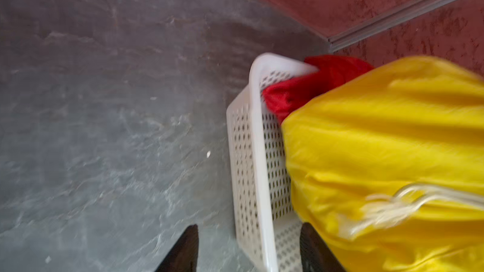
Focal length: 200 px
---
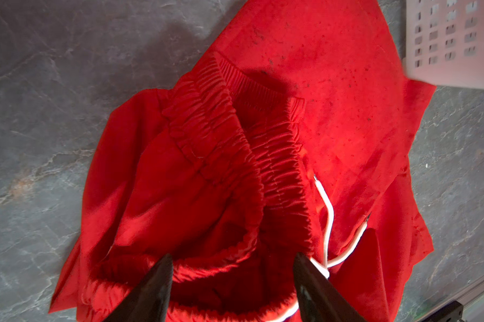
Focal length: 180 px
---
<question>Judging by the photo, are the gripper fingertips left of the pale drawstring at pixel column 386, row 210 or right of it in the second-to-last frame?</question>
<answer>left</answer>
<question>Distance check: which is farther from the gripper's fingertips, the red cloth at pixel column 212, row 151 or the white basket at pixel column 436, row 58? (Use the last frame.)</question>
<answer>white basket</answer>
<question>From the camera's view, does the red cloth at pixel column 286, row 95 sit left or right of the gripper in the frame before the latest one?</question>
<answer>right</answer>
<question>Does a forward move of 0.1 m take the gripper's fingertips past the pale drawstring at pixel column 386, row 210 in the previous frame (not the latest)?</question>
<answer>Yes</answer>
